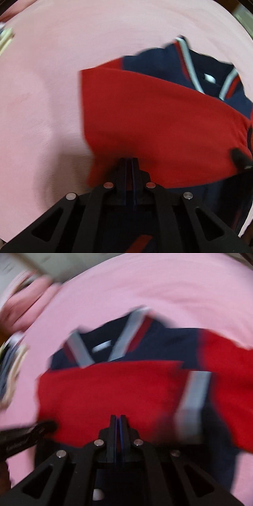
depth reading for the red sleeve near column 109, row 393 ... 132 millimeters
the point at column 161, row 442 depth value ... 94 millimeters
farthest of the point at column 127, row 346 and the point at column 97, row 450 ... the point at column 127, row 346
far object the point at column 186, row 315 vs the point at column 52, row 394 ... the point at column 52, row 394
the point at column 183, row 316 distance from lens ... 134 millimeters
the point at column 187, row 346 z distance from camera ... 117 millimeters
range the point at column 187, row 346 to the red sleeve near column 109, row 393 ... 102 millimeters
